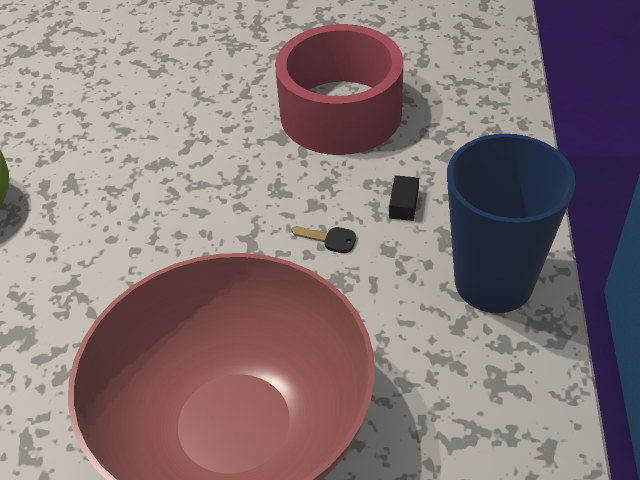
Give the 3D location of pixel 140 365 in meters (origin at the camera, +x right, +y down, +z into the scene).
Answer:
(-0.102, 0.071, 0.511)

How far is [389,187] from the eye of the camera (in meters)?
0.626

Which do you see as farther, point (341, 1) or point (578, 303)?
point (341, 1)

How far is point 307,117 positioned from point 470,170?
5.92 inches

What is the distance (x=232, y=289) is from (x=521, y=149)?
0.187m

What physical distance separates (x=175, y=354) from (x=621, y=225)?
136.0 cm

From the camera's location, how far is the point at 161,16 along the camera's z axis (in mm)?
776

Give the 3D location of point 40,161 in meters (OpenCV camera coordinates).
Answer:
(-0.205, -0.058, 0.660)

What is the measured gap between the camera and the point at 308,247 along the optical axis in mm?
593

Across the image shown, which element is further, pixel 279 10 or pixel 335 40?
pixel 279 10

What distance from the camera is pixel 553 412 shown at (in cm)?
50.3

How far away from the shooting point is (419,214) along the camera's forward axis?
1.994ft

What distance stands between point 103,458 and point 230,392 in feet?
0.292

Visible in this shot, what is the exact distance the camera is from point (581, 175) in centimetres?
180.4

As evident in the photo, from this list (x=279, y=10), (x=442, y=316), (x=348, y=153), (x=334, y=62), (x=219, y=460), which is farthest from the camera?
(x=279, y=10)

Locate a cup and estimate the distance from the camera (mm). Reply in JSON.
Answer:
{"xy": [506, 189], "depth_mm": 542}

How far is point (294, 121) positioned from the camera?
64.5 cm

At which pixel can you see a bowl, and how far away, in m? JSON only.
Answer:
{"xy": [222, 374], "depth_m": 0.525}

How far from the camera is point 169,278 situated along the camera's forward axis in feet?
1.682
